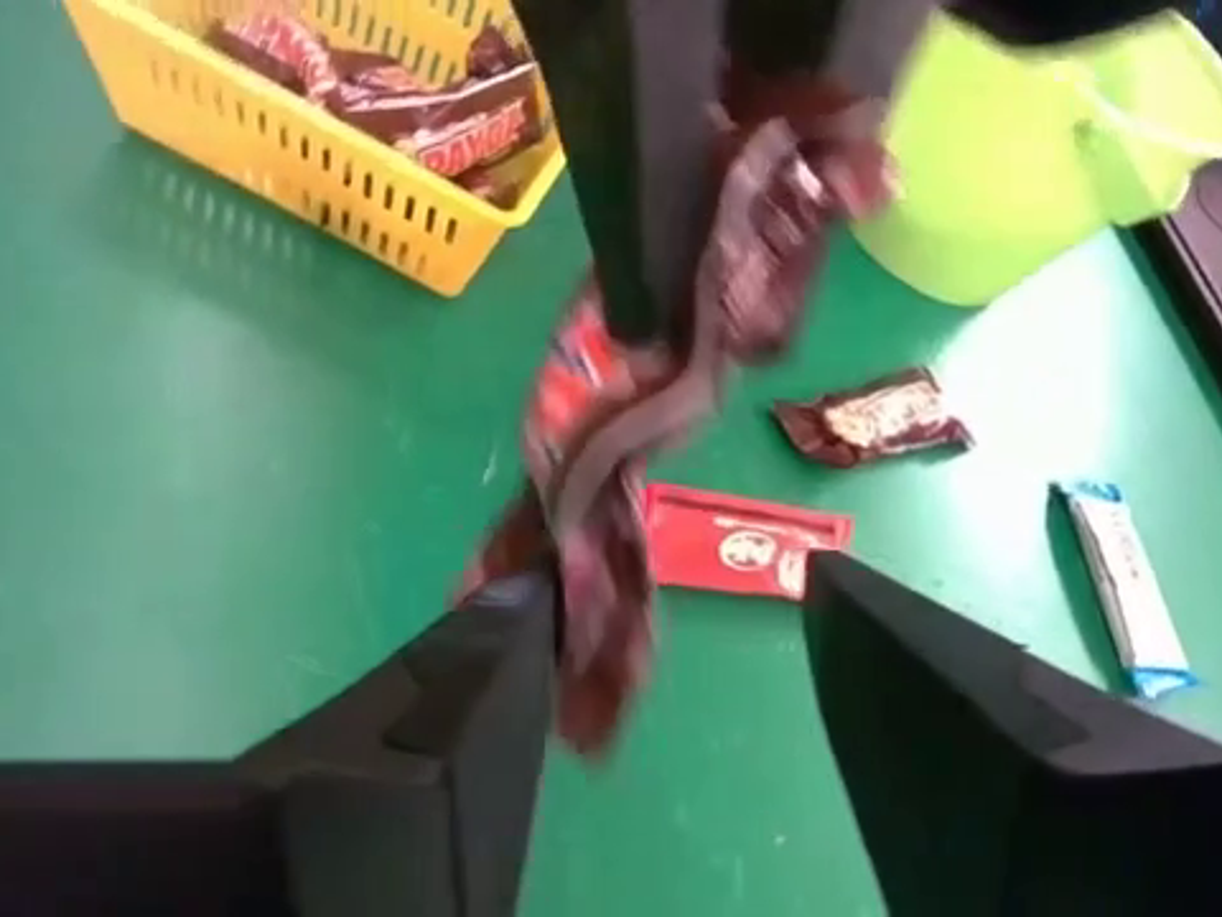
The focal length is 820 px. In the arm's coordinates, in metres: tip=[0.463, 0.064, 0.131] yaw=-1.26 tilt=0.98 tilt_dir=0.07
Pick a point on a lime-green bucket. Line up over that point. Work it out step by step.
Lime-green bucket: pixel (1047, 143)
Where the gripper would land: (494, 790)
Gap right in the picture ≈ 0.169 m
Gap up in the picture ≈ 0.221 m
Picture right, in the arm's axes = (cos(yaw), sin(yaw)) = (cos(-1.26), sin(-1.26)) = (0.306, -0.952)
Picture up, in the arm's axes = (-sin(yaw), cos(yaw)) = (0.952, 0.306)
Move = gap right × picture right + gap up × picture up = 0.169 × (0.306, -0.952) + 0.221 × (0.952, 0.306) = (0.262, -0.093) m
New position = tip + move = (0.463, 0.064) + (0.262, -0.093) = (0.725, -0.029) m
Distance to move = √(0.262² + (-0.093)²) = 0.278 m
Lined up to begin with (within 0.02 m)? 0.278 ≥ 0.02, so no
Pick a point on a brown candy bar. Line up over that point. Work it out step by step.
Brown candy bar: pixel (884, 419)
Where the gripper would land: (494, 790)
Gap right in the picture ≈ 0.140 m
Gap up in the picture ≈ 0.146 m
Picture right, in the arm's axes = (cos(yaw), sin(yaw)) = (cos(-1.26), sin(-1.26)) = (0.306, -0.952)
Picture up, in the arm's axes = (-sin(yaw), cos(yaw)) = (0.952, 0.306)
Move = gap right × picture right + gap up × picture up = 0.140 × (0.306, -0.952) + 0.146 × (0.952, 0.306) = (0.182, -0.089) m
New position = tip + move = (0.463, 0.064) + (0.182, -0.089) = (0.645, -0.025) m
Distance to move = √(0.182² + (-0.089)²) = 0.203 m
Lined up to begin with (within 0.02 m)? 0.203 ≥ 0.02, so no
